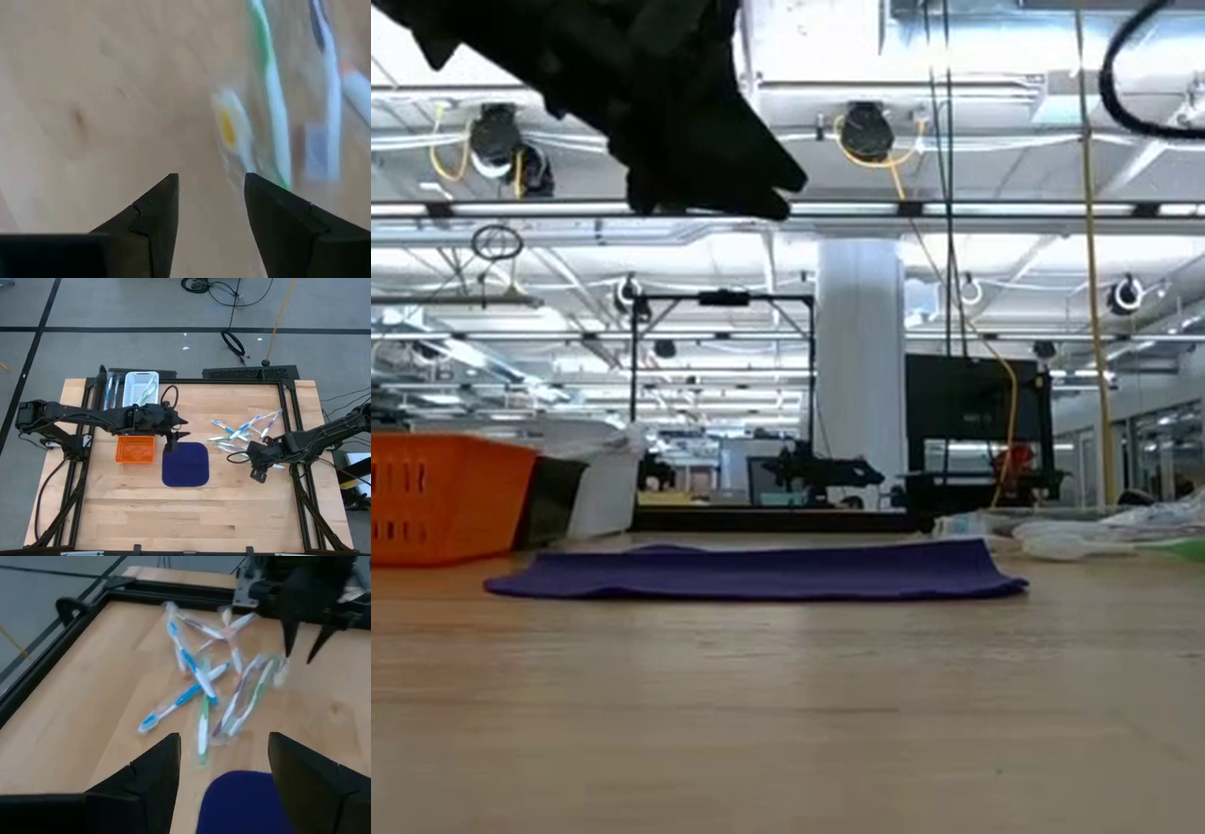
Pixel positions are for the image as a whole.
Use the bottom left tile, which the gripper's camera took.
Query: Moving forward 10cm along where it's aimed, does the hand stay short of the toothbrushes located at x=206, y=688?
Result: Yes
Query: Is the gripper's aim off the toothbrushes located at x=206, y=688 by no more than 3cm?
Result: No
